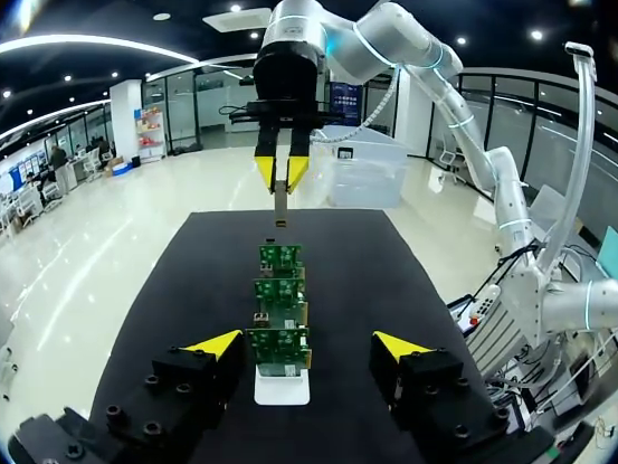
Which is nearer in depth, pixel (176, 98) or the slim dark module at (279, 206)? The slim dark module at (279, 206) is the nearer one.
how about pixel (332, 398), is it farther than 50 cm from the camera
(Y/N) N
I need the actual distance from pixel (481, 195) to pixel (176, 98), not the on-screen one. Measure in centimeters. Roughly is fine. Best guess: 721 cm.
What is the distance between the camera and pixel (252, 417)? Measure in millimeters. 246 mm.
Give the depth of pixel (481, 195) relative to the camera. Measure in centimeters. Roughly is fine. Depth: 371 cm.
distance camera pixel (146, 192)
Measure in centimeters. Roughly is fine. Around 313 cm.
